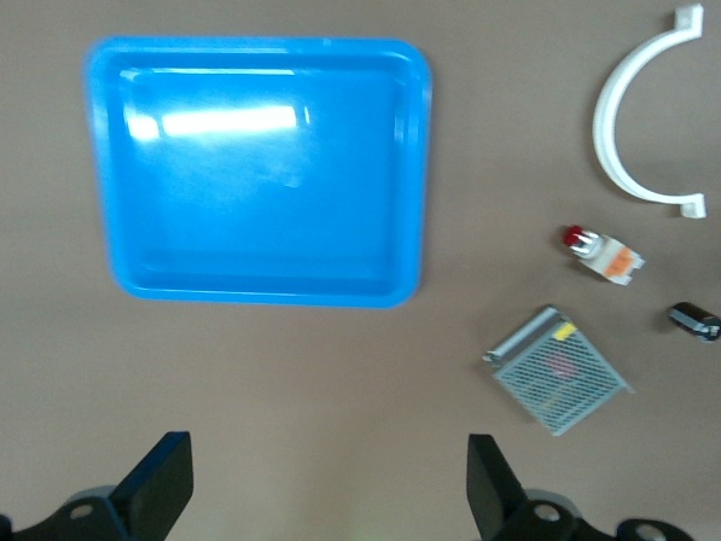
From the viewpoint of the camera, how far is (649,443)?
576 millimetres

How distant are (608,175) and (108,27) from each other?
0.534 meters

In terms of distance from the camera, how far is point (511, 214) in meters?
0.507

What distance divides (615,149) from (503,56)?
0.151m

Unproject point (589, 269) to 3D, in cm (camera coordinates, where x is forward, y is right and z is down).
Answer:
(51.9, 25.5, -0.1)

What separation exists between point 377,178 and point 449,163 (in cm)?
7.7

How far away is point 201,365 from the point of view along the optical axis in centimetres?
56.7

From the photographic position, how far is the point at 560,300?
20.87 inches

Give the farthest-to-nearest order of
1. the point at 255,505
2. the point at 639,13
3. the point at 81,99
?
the point at 255,505, the point at 81,99, the point at 639,13

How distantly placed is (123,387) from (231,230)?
0.252m

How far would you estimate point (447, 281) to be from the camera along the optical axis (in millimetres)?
529

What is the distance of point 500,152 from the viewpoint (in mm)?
490

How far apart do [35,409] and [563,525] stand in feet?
2.257

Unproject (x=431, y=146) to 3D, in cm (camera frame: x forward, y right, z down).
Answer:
(49.1, 7.4, -12.9)

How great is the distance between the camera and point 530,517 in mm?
102

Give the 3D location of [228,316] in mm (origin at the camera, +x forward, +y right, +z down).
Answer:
(549, -155, 55)

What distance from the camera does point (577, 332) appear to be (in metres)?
0.498

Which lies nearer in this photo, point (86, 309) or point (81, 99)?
point (81, 99)

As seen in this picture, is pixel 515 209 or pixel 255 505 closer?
pixel 515 209

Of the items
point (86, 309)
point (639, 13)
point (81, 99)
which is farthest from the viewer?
point (86, 309)

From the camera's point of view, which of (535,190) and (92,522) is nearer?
(92,522)

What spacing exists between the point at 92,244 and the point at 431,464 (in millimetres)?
490

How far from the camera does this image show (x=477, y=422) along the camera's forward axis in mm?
575
